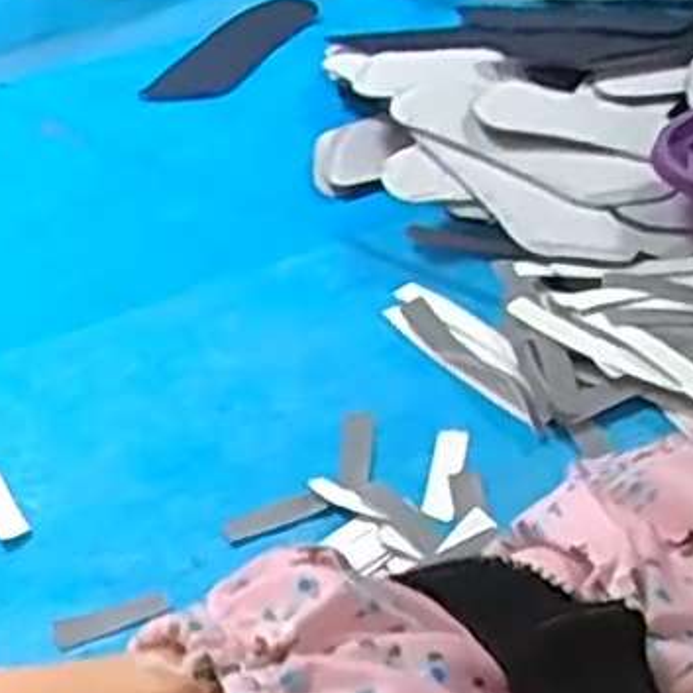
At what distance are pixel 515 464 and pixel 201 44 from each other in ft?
1.228

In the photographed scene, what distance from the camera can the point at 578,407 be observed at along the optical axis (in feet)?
1.750

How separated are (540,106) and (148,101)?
0.766ft

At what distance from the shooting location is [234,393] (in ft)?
1.859

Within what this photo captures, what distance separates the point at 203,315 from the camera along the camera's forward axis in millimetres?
613

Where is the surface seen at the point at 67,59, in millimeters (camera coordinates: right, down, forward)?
(-168, -170, 771)

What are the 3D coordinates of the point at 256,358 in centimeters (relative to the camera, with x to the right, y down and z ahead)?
(-4.2, 0.6, 58.6)

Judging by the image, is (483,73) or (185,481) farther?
(483,73)

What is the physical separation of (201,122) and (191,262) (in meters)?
0.119

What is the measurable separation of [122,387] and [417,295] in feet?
0.462

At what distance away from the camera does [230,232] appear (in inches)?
26.07

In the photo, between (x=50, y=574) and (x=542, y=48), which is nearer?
(x=50, y=574)

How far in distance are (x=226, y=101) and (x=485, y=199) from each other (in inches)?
7.95

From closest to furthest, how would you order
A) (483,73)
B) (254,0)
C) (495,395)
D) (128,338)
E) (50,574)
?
(50,574) < (495,395) < (128,338) < (483,73) < (254,0)

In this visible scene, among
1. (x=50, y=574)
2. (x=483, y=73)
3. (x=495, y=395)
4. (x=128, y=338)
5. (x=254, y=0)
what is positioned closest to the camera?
(x=50, y=574)

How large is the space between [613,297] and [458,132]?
0.113 m

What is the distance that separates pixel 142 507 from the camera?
514 millimetres

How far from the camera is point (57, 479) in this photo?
528 mm

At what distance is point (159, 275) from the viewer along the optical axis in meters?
0.639

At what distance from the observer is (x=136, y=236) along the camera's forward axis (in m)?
0.658

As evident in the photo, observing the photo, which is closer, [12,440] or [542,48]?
[12,440]

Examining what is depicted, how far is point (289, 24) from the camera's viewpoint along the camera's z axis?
0.788m

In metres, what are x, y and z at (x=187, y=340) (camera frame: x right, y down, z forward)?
(-0.075, -0.003, 0.598)
